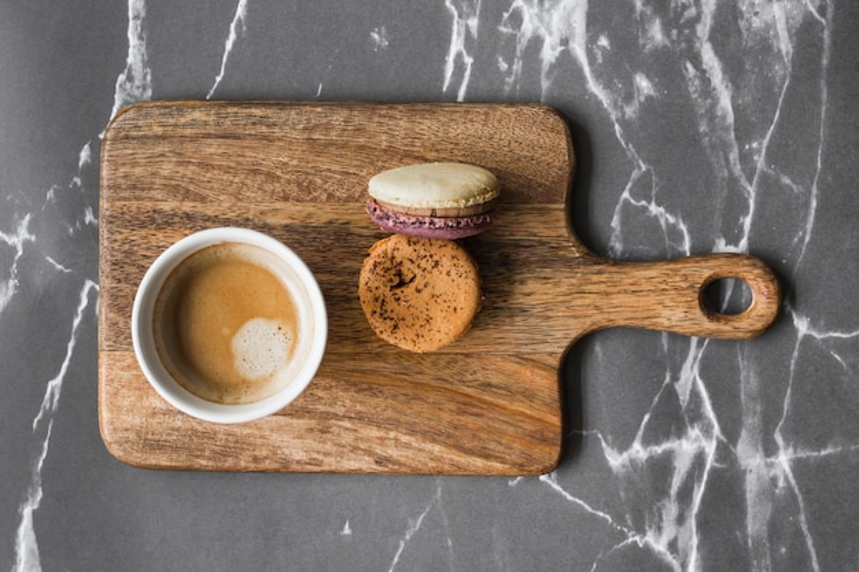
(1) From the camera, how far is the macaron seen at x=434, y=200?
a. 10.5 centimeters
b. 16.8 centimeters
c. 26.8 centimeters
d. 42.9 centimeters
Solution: d
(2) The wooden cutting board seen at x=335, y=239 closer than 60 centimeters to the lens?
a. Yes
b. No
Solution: a
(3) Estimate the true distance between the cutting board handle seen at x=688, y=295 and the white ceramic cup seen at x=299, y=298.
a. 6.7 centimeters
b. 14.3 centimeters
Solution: b
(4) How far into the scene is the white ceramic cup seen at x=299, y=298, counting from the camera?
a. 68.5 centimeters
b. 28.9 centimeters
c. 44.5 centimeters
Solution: c
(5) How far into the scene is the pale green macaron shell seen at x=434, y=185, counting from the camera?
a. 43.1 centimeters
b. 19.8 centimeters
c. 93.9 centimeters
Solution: a
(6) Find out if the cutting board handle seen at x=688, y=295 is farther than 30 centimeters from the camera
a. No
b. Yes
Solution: b
